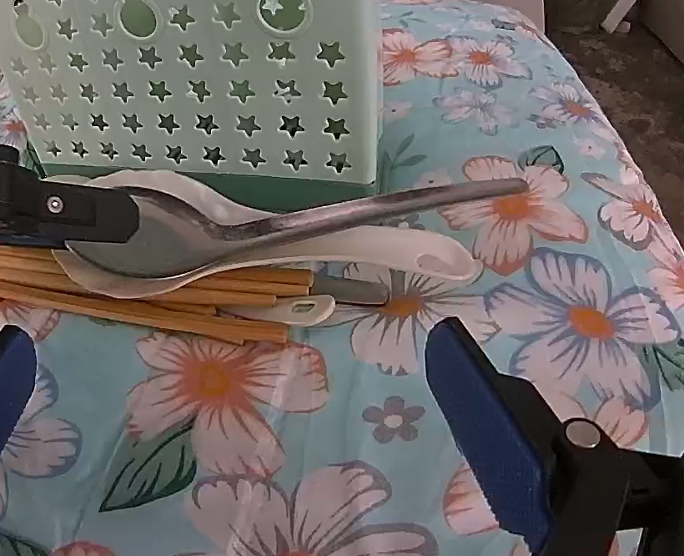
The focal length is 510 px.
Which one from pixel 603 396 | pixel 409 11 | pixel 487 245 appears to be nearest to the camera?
pixel 603 396

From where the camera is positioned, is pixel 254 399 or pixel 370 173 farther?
pixel 370 173

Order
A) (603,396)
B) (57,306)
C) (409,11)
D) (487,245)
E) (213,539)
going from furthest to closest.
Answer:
(409,11) > (487,245) > (57,306) > (603,396) > (213,539)

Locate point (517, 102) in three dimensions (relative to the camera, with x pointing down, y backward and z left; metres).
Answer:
(-0.097, -0.279, -0.108)

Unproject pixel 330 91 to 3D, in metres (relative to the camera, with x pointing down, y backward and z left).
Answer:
(-0.070, -0.186, 0.003)

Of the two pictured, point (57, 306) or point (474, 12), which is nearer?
point (57, 306)

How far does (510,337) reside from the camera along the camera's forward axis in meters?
0.173

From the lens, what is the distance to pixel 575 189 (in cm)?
22.3

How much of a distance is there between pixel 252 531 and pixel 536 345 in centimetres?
10.9

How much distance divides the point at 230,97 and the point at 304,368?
4.25 inches

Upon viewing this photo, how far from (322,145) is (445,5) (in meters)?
0.266

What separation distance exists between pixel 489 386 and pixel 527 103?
0.236 m

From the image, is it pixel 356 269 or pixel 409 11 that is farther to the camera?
pixel 409 11

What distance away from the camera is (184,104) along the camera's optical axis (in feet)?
0.641

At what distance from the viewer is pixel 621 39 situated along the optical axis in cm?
165.3

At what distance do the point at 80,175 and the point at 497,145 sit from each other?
0.215 meters

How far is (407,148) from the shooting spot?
0.251m

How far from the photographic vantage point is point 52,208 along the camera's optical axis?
0.430ft

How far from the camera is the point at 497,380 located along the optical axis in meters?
0.094

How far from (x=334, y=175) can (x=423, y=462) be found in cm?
12.1

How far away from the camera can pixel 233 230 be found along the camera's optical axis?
186mm

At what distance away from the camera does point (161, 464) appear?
143 millimetres

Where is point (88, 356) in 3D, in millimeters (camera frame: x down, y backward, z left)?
(31, -170, 90)
